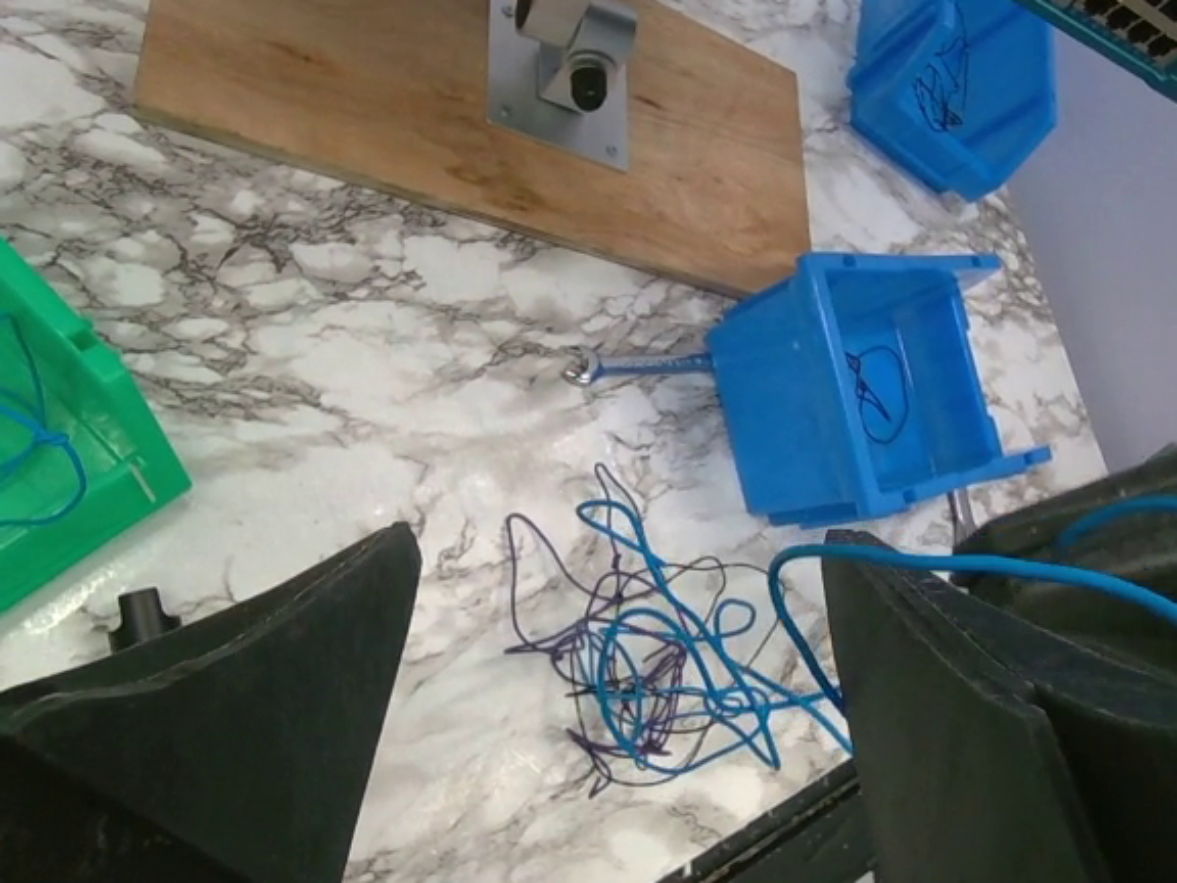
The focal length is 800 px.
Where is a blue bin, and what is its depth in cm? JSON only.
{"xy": [887, 444], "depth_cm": 62.9}
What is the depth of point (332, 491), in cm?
38.7
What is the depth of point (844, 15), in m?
0.76
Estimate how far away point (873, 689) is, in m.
0.12
